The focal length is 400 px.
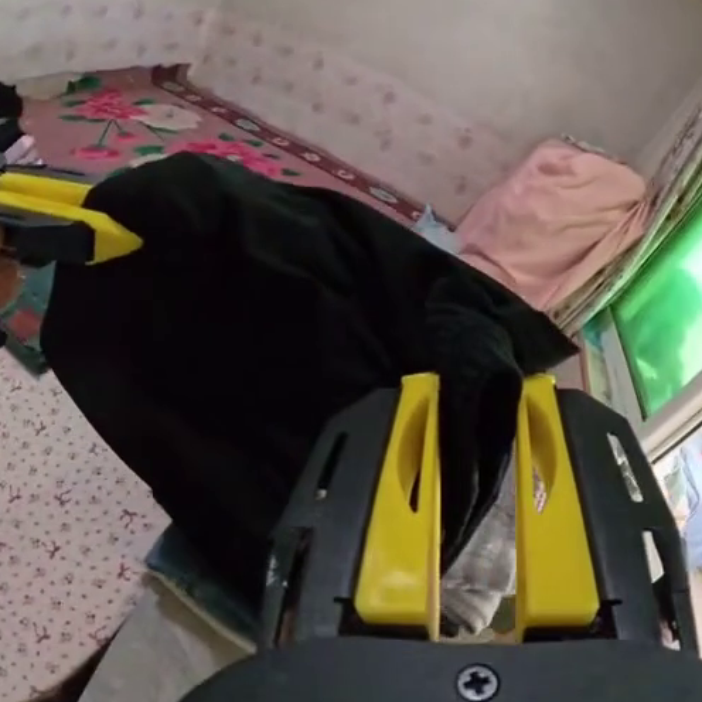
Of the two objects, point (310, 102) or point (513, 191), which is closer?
point (513, 191)

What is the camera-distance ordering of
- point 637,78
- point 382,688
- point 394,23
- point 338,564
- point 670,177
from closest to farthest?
point 382,688
point 338,564
point 670,177
point 637,78
point 394,23

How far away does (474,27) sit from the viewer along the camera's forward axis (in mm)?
1725

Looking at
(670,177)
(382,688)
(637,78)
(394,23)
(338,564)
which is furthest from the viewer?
(394,23)

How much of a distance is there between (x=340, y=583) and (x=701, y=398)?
1173mm

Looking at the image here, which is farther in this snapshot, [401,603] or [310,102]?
[310,102]

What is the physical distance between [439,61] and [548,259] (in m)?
1.444

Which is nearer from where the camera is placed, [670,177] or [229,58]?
[670,177]

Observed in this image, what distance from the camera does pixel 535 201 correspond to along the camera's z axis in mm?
1288

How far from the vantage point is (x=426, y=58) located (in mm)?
1915

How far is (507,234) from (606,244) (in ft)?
1.306

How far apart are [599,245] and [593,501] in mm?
1569

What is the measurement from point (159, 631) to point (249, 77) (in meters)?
2.949

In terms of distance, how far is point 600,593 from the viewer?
49mm

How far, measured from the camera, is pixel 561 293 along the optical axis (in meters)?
1.383

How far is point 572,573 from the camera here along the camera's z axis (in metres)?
0.054

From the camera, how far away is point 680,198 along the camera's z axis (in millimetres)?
1126

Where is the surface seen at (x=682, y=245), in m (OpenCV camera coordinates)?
(1.344, -0.482, 1.218)

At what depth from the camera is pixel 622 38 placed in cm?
139.9

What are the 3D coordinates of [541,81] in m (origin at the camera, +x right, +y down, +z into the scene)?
(0.925, -1.518, 1.717)

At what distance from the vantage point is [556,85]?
1.691 metres

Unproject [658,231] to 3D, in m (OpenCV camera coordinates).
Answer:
(1.175, -0.510, 1.196)

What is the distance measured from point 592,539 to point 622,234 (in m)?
1.609
